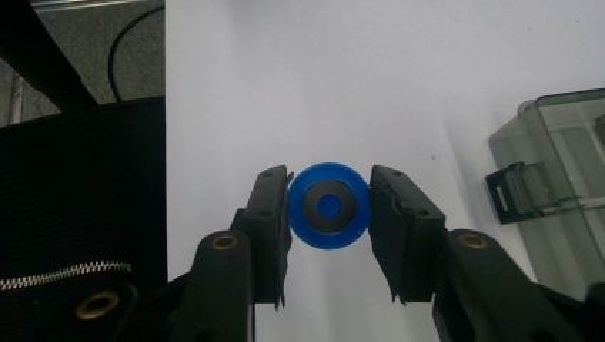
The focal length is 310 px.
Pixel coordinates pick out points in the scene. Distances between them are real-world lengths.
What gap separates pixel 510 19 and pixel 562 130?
0.084 meters

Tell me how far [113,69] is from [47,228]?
0.936 meters

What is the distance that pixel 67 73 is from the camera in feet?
1.358

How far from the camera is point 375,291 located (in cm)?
15.5

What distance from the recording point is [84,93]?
455 millimetres

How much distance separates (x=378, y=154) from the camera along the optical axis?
0.582 feet

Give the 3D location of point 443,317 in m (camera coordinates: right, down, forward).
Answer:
(0.030, 0.031, 0.066)

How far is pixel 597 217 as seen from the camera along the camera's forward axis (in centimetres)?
16.5

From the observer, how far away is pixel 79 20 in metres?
0.992

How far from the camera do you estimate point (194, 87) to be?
0.623 ft

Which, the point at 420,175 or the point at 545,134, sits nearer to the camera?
the point at 545,134

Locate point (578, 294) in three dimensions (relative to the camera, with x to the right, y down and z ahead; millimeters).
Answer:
(117, 52, 130)

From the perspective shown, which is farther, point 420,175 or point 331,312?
point 420,175

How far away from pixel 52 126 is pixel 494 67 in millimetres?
347

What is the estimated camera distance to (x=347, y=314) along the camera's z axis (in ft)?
0.499

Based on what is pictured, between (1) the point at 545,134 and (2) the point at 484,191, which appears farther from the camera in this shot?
(2) the point at 484,191

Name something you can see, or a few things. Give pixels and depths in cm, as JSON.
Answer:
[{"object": "blue disc", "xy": [328, 207], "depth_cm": 8.8}, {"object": "black latch", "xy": [515, 191], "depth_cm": 14.7}]
